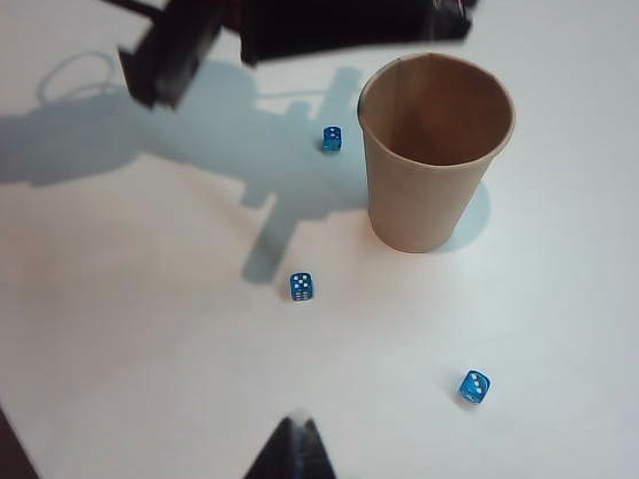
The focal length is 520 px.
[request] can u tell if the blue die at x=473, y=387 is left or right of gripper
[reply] Right.
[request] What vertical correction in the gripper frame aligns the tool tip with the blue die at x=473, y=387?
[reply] 4.9 inches down.
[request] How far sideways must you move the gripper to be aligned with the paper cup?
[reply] 2.1 inches right.
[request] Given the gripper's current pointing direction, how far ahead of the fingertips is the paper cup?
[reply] About 8.6 inches.
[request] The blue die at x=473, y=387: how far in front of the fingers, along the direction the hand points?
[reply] About 4.5 inches.
